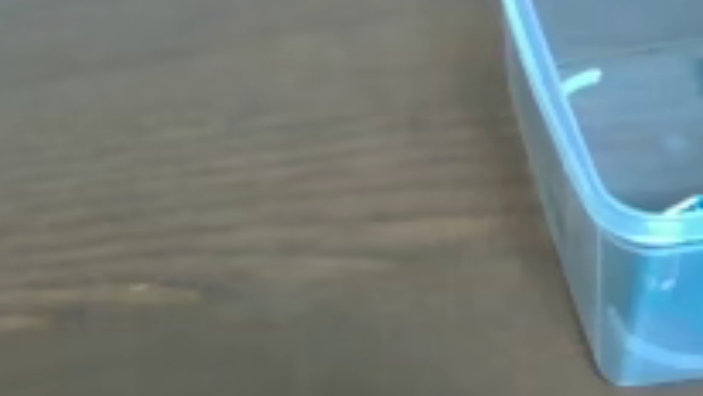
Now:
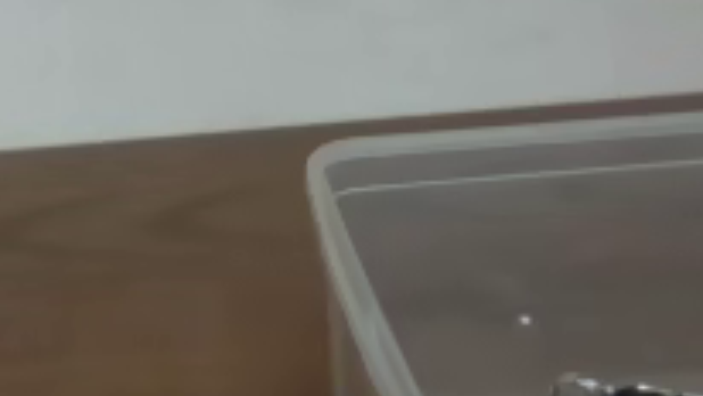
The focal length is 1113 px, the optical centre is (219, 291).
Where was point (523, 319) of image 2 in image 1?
out of view
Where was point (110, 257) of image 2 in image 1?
out of view
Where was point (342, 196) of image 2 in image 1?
out of view
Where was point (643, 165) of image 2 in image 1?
out of view
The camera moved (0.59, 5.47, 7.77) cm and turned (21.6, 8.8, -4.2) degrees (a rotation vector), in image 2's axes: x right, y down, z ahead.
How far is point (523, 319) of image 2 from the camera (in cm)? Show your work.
Match in image 1: out of view, so can't triangulate
Depth by eye: about 39.7 cm
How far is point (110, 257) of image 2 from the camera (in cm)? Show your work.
Match in image 1: out of view, so can't triangulate
Depth by eye: about 51.1 cm
